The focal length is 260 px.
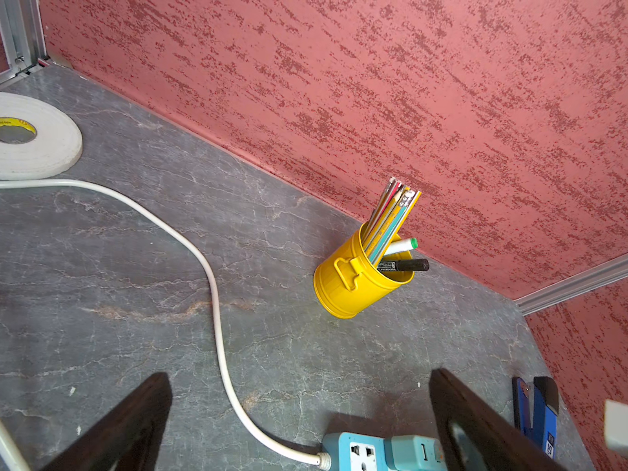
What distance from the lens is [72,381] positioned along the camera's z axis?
0.21 meters

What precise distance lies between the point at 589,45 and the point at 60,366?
0.68 metres

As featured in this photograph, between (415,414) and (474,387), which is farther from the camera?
(474,387)

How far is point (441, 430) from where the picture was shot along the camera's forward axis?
0.299ft

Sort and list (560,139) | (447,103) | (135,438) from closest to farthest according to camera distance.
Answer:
(135,438)
(447,103)
(560,139)

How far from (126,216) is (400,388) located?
43.0 cm

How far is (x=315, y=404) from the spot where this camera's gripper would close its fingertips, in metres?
0.26

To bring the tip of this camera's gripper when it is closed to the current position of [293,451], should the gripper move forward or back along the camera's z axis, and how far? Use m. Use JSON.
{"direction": "forward", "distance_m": 0.172}

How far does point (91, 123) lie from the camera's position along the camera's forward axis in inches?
13.73

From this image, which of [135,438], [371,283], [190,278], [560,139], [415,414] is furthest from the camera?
[560,139]

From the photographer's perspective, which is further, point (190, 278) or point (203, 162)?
point (203, 162)

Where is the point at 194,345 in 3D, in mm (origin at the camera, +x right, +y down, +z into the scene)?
(-128, 110, 277)

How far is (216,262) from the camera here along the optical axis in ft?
1.12

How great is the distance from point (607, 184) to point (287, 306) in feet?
2.01

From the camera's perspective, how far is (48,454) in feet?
0.61

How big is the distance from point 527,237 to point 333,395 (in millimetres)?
560

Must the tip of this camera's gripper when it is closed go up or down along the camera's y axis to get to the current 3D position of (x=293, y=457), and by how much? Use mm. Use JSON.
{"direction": "down", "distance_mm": 159}

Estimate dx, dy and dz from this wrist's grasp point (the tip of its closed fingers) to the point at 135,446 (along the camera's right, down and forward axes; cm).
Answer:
(-4.8, 0.9, -1.9)

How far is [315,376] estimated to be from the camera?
33.4cm

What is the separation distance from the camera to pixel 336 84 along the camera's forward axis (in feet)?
1.33

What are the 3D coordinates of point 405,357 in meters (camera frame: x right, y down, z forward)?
(0.145, 0.183, 0.433)

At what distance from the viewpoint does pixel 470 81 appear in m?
0.39

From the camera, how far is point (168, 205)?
34.8 centimetres

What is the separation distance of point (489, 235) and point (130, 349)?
0.68 metres

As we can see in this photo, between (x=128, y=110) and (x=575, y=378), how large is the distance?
3.524ft

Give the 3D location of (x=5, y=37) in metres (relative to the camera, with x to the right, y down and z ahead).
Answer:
(-0.435, -0.262, 0.345)

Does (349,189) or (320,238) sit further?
(349,189)
